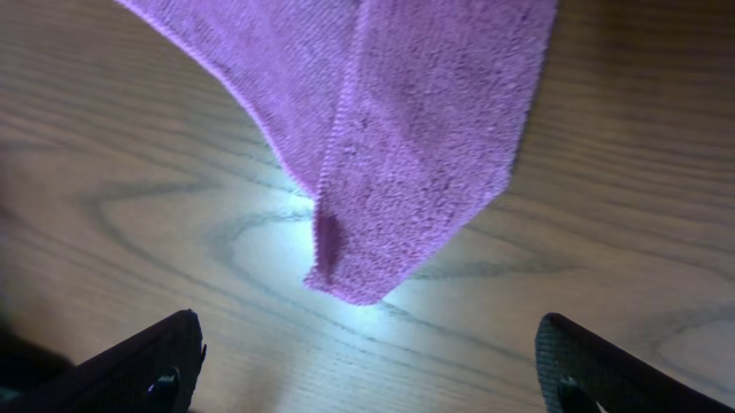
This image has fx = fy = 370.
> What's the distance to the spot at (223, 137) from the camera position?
approximately 7.9 inches
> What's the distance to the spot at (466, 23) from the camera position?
approximately 5.4 inches
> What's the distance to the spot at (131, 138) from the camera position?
approximately 8.5 inches
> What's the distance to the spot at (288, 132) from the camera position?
approximately 7.3 inches
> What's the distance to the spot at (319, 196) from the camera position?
approximately 6.9 inches
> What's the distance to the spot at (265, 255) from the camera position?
approximately 8.7 inches
